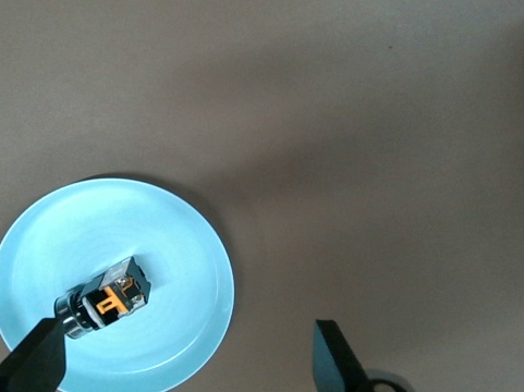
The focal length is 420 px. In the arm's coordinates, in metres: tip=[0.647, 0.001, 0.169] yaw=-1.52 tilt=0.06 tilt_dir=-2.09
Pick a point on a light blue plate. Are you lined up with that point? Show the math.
Light blue plate: at (95, 222)
Going straight down, the gripper lands at: (191, 239)
Offset right in the image ≈ -0.072 m
Offset up in the image ≈ 0.016 m
Image right, in the arm's axes = (cos(yaw), sin(yaw)) = (cos(-1.52), sin(-1.52)) = (0.051, -0.999)
Image up, in the arm's axes = (-sin(yaw), cos(yaw)) = (0.999, 0.051)
Move = offset right × image right + offset up × image up = -0.072 × (0.051, -0.999) + 0.016 × (0.999, 0.051) = (0.012, 0.073) m
Goal = tip + move = (0.647, 0.001) + (0.012, 0.073) = (0.659, 0.074) m
Length of the move = √(0.012² + 0.073²) = 0.074 m
Lined up (within 0.02 m)? 0.074 ≥ 0.02, so no
